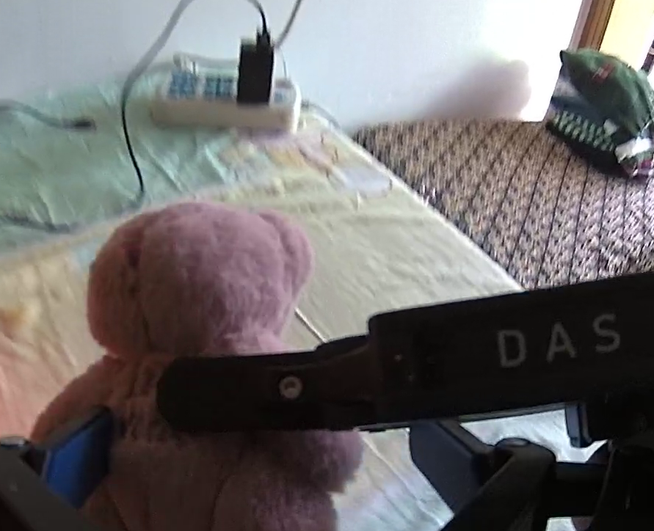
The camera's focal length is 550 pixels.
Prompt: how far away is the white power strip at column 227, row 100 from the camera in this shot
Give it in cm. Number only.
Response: 58.0

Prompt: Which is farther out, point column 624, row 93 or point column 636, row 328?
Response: point column 624, row 93

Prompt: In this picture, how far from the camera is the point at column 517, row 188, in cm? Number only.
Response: 87.4

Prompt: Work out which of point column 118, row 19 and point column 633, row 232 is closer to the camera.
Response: point column 118, row 19

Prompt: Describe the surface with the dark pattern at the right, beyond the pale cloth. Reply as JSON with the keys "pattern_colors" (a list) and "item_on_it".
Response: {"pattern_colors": ["dark brown", "beige"], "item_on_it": "crumpled dark green fabric bundle"}

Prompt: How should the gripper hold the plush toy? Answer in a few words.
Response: Gently, around its soft body

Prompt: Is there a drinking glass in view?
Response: No, there isn't

